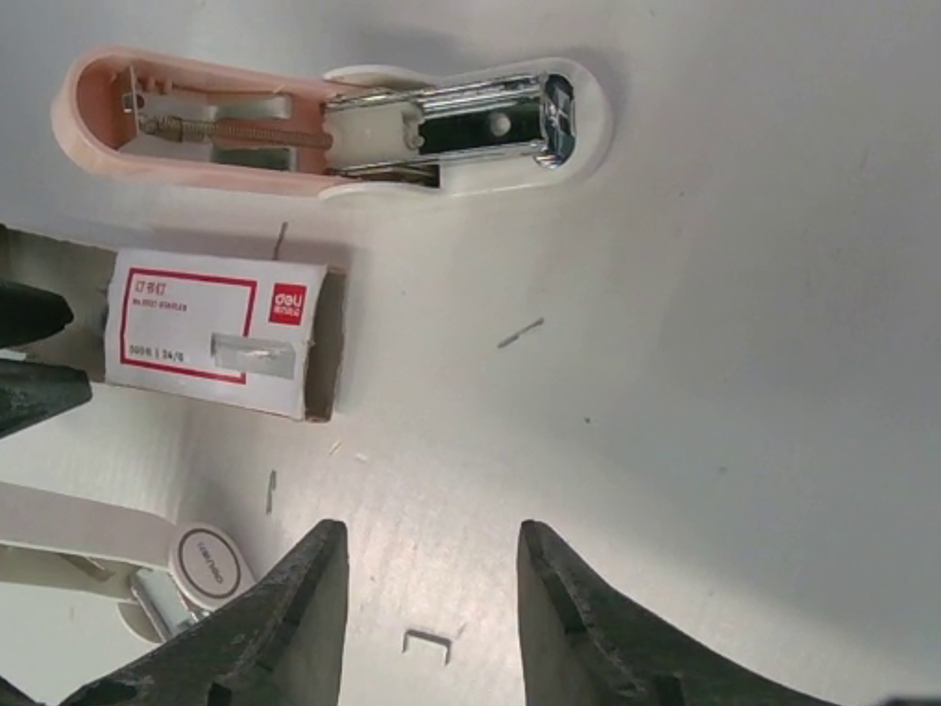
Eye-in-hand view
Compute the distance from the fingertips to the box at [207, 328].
Around 9.5 cm

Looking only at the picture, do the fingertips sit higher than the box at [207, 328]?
No

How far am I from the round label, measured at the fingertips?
Around 9.3 cm

